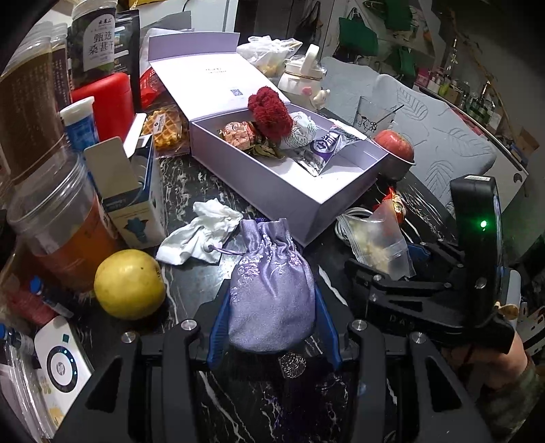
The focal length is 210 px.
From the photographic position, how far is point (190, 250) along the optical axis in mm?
177

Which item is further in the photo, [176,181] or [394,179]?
[394,179]

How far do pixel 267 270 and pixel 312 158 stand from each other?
0.246 meters

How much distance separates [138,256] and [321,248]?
6.78 inches

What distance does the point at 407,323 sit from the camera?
107 millimetres

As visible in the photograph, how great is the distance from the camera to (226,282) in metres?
0.110

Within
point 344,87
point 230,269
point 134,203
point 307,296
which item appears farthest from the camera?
point 344,87

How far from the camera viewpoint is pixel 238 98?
308mm

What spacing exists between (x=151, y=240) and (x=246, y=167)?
0.405 ft

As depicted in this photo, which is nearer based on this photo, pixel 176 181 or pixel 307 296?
pixel 307 296

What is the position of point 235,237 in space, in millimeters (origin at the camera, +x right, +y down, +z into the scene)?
(-36, 7, 209)

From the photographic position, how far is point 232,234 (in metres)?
0.211

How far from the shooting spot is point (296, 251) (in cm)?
11.6

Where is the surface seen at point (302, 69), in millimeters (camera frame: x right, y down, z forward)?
(61, -324, 325)

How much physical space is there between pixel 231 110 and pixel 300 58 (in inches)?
8.33

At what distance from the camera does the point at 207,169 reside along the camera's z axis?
10.88 inches

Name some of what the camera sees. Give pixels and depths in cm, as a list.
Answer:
- worktop [191,280]: 17.2 cm
- purple box [285,191]: 19.3 cm
- purple pouch [271,289]: 9.9 cm

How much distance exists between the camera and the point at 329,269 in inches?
7.90
